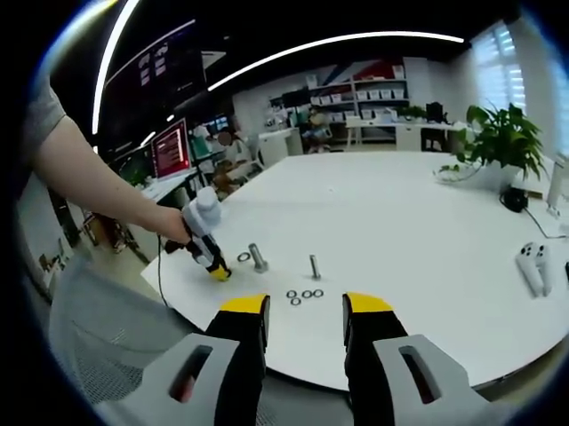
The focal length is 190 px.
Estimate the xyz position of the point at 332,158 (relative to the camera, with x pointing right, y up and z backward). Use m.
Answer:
(0.206, 0.332, -1.092)

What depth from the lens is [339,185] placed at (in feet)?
2.327

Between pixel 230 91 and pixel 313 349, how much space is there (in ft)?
22.941

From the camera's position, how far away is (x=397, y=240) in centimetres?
38.5

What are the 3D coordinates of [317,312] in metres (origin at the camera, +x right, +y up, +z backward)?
(0.032, -0.165, -0.281)

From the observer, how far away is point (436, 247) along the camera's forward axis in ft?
1.086

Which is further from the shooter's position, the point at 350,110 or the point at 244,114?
the point at 244,114

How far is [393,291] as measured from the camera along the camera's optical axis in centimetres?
27.9

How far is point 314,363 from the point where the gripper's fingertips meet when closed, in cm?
17.4

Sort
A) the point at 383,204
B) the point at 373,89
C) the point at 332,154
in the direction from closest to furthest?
the point at 383,204 < the point at 332,154 < the point at 373,89

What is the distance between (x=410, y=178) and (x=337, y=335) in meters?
0.651

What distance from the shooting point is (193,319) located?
0.971 ft

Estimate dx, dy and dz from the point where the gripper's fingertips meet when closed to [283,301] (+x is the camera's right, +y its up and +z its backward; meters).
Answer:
(-0.040, -0.105, -0.188)

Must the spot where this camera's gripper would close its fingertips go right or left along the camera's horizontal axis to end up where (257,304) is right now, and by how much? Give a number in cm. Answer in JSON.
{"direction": "left", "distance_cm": 3.4}

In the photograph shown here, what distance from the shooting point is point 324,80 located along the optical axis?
4.689m

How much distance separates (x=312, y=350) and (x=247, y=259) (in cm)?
27.5

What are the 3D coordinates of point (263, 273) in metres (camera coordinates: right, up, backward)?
(-0.076, -0.130, -0.387)

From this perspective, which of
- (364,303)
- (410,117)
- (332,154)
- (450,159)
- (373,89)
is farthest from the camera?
(373,89)

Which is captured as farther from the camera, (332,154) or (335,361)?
(332,154)

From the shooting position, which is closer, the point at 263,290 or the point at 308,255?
the point at 263,290

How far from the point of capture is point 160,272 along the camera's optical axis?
448 mm

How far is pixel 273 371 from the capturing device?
0.199 m

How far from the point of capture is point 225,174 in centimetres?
274.8

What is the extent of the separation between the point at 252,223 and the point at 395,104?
214.42 inches

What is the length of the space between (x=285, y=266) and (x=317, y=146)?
4.578 metres

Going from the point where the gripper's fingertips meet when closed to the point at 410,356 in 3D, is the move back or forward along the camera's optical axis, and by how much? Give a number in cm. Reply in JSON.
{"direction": "back", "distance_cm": 8.2}

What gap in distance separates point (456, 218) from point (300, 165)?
33.73 inches
